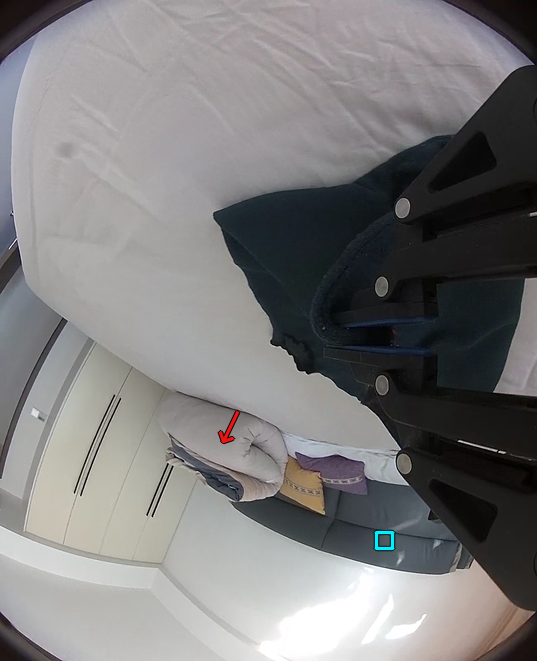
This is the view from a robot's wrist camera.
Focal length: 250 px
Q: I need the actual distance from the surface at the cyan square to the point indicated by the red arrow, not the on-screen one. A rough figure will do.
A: About 1.6 m.
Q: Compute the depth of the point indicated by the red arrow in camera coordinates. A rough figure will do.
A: About 1.4 m.
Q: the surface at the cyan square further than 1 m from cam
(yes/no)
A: Yes.
